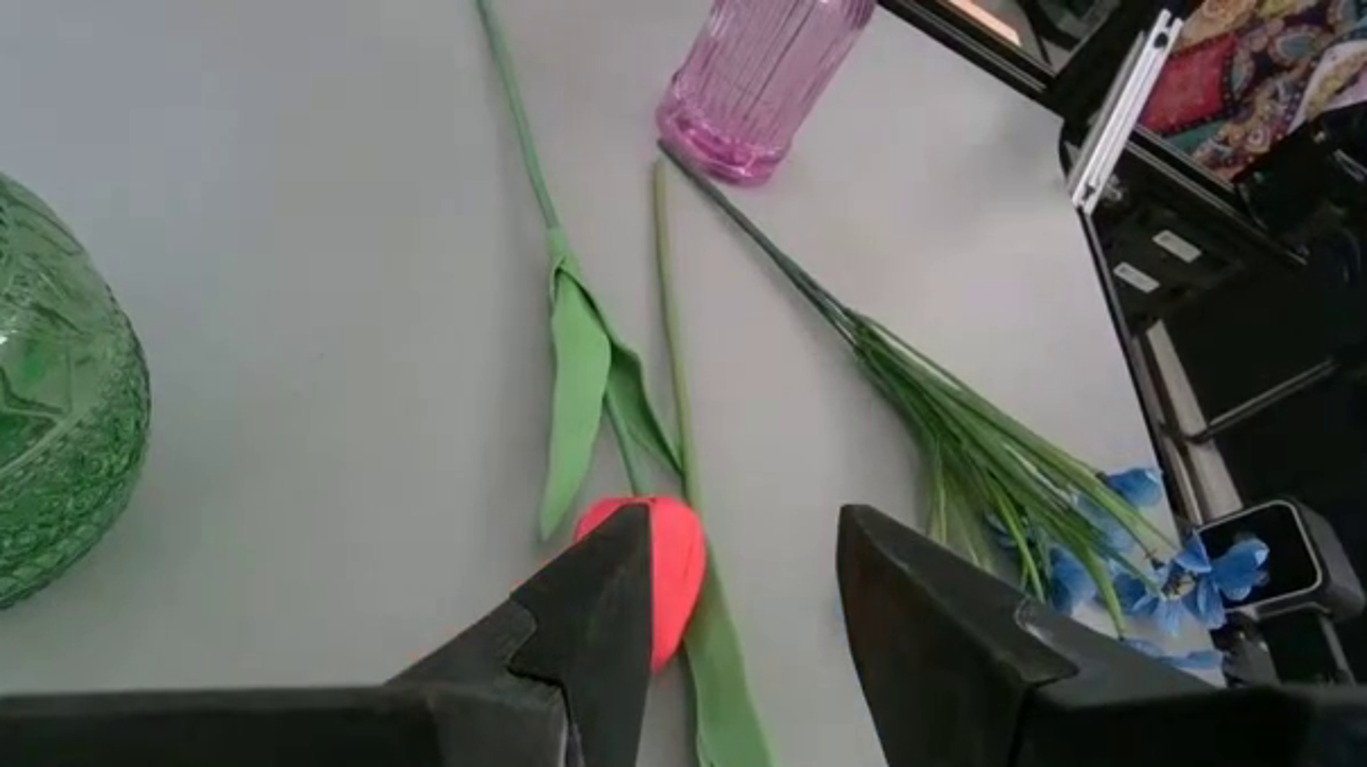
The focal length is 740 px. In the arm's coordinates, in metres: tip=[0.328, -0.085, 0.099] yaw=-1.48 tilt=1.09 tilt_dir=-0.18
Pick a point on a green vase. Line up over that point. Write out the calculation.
Green vase: pixel (16, 431)
Spot straight below the gripper: (532, 722)
Offset right in the picture: about -0.102 m
Offset up in the picture: about 0.012 m
Picture right, in the arm's axes = (cos(yaw), sin(yaw)) = (cos(-1.48), sin(-1.48)) = (0.091, -0.996)
Picture up, in the arm's axes = (-sin(yaw), cos(yaw)) = (0.996, 0.091)
Move = offset right * picture right + offset up * picture up = -0.102 * (0.091, -0.996) + 0.012 * (0.996, 0.091) = (0.003, 0.103) m
New position = tip + move = (0.328, -0.085) + (0.003, 0.103) = (0.331, 0.018) m
Length of the move = sqrt(0.003^2 + 0.103^2) = 0.103 m
Lined up before the move (within 0.02 m)? 0.103 >= 0.02, so no
